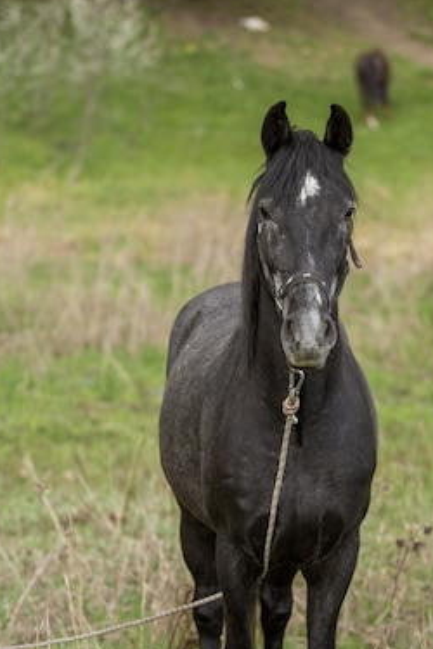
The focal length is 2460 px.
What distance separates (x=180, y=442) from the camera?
9.82m

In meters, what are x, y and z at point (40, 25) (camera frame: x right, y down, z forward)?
(-4.27, -7.27, 59.66)

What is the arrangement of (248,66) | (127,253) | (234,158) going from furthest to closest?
(248,66)
(234,158)
(127,253)

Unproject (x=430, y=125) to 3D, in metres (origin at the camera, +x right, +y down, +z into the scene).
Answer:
(5.13, -4.78, 58.91)

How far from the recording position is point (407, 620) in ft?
37.4

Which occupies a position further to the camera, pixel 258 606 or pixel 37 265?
pixel 37 265

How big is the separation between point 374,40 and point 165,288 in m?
43.0

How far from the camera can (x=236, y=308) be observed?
35.2 ft

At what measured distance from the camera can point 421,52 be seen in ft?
226

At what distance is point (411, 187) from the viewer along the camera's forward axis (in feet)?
155

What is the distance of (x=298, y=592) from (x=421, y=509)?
1.40m

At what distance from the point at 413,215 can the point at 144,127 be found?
18.4 meters

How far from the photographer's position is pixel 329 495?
810 centimetres

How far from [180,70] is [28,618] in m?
52.0

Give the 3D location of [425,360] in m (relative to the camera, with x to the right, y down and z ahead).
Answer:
(2.09, 0.36, 24.60)

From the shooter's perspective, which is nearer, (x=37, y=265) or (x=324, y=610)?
(x=324, y=610)

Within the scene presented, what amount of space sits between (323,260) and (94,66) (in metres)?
46.2

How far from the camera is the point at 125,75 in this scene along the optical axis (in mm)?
55519

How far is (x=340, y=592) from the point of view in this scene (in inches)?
332

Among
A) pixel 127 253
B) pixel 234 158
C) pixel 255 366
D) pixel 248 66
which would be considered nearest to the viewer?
pixel 255 366

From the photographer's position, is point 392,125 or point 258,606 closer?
point 258,606

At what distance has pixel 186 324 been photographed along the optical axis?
37.7 ft

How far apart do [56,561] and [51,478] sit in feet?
18.4
